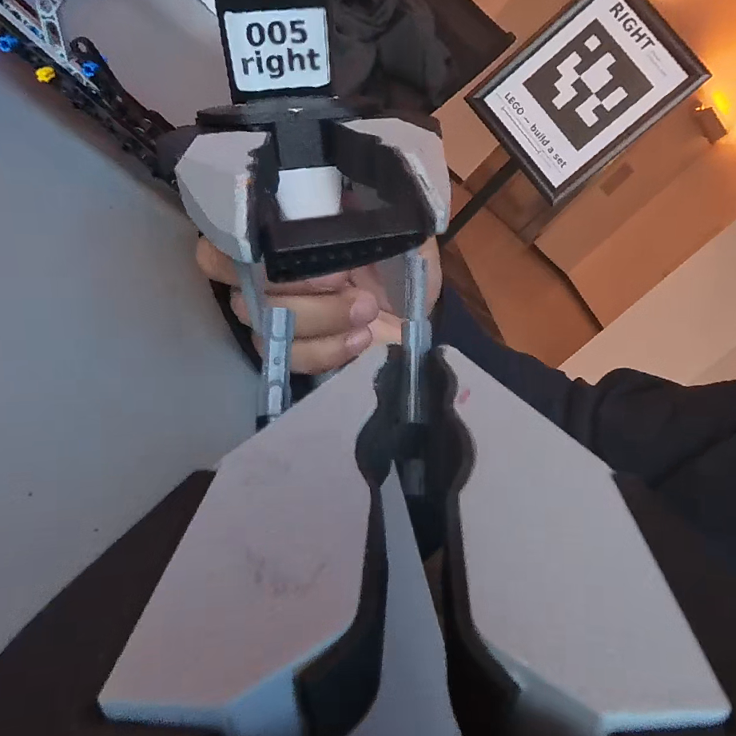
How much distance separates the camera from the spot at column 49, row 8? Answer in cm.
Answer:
About 30.1 centimetres from the camera.
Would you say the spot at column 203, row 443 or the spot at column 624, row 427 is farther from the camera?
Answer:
Probably the spot at column 624, row 427.
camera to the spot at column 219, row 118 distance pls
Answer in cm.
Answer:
The camera is 24.6 centimetres from the spot at column 219, row 118.
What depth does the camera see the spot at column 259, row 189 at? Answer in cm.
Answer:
Maybe 16.8 centimetres.
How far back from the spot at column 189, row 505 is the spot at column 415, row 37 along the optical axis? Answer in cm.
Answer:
Roughly 114.7 centimetres.
